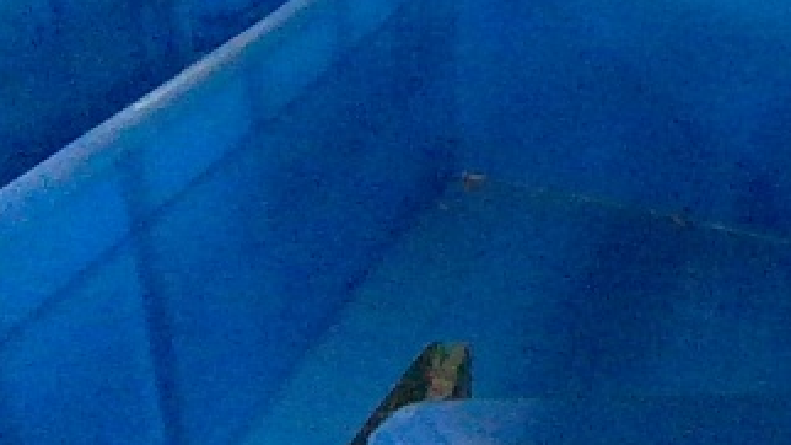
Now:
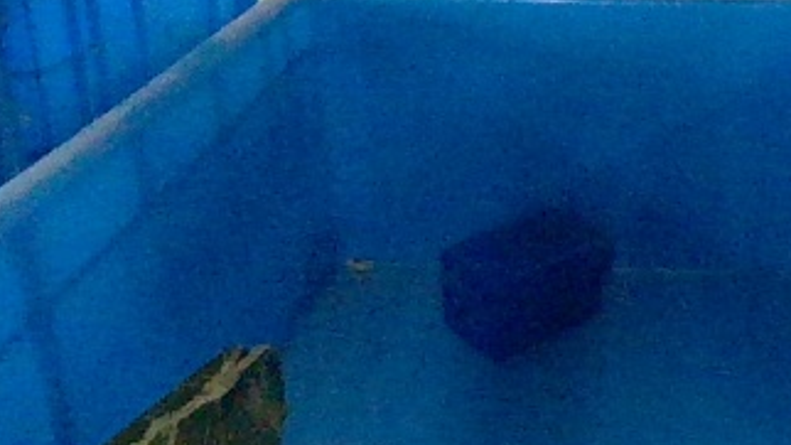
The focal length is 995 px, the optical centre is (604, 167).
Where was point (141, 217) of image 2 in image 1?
[250, 140]
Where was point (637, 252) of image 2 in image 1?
[736, 213]
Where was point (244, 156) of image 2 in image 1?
[364, 77]
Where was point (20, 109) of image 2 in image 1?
out of view
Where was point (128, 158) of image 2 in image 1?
[243, 87]
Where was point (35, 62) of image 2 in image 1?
out of view
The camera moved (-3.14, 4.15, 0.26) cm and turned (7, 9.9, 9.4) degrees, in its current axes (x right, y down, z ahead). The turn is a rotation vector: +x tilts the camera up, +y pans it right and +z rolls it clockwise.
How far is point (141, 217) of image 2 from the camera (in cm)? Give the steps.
Match in image 1: (250, 140)
Lens distortion: small
With the camera's turn undone = (250, 140) rotated by (-7, -9.9, -9.4) degrees = (49, 343)
Shift in y = 343 - 217 = 126 px
Pixels from centre = 343 - 167 = 176 px
Depth = (focal length * move down - pixels from centre * move ahead) / shift = (995 * 4.15 - 176 * 0.26) / 126 = (4129.25 - 45.76) / 126 = 4083.49 / 126 = 32.4 cm
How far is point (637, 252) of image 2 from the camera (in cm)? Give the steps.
Match in image 1: (736, 213)
Lens distortion: small
With the camera's turn undone = (736, 213) rotated by (-7, -9.9, -9.4) degrees = (580, 327)
Shift in y = 327 - 252 = 75 px
Pixels from centre = 327 - 167 = 160 px
Depth = (focal length * move down - pixels from centre * move ahead) / shift = (995 * 4.15 - 160 * 0.26) / 75 = (4129.25 - 41.6) / 75 = 4087.65 / 75 = 54.5 cm
